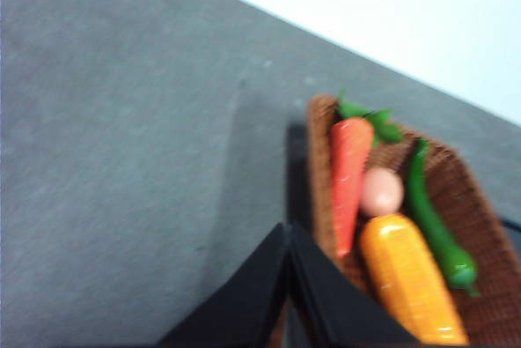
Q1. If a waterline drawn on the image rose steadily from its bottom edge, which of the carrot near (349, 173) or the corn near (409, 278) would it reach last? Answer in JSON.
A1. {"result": "the carrot"}

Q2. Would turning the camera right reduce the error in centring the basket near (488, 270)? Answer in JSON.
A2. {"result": "yes"}

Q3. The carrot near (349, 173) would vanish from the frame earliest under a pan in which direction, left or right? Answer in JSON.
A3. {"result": "left"}

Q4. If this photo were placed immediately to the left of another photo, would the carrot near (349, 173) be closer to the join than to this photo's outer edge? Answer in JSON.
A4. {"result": "yes"}

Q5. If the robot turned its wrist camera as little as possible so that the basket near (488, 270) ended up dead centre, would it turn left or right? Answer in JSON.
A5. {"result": "right"}

